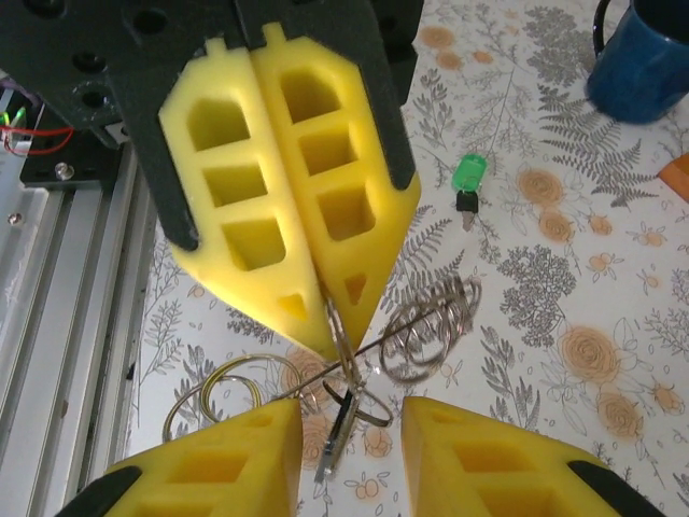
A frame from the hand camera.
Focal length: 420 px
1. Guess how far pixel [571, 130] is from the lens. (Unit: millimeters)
Approx. 400 mm
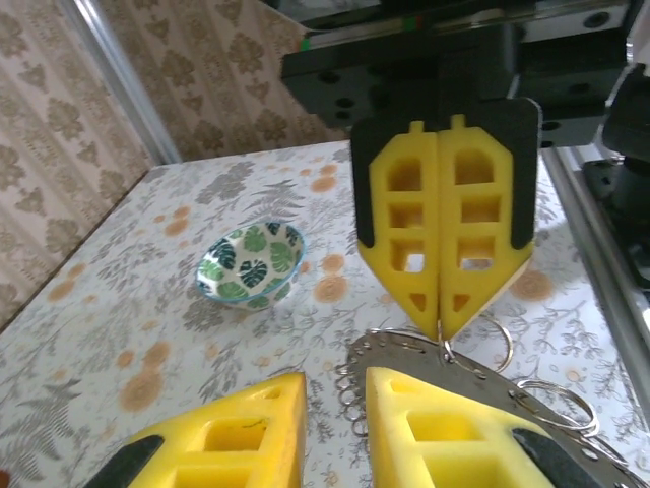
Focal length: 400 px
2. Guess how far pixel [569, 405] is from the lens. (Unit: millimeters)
Approx. 294 mm
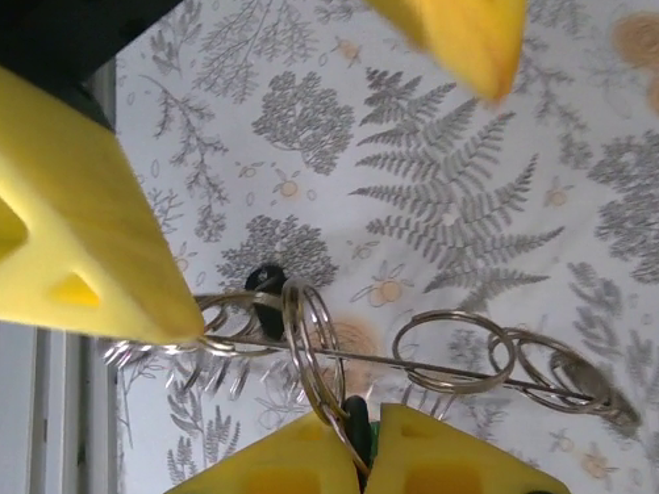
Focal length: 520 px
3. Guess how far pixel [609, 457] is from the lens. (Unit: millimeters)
Approx. 219 mm
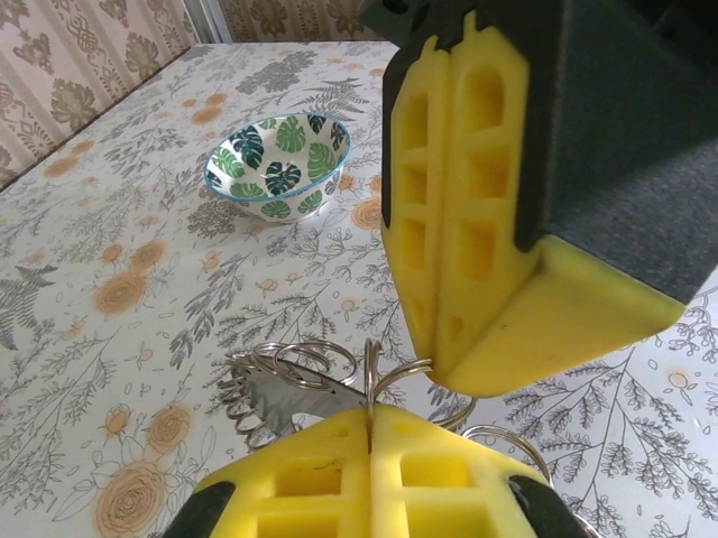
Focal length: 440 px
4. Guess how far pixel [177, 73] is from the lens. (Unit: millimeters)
Approx. 655 mm
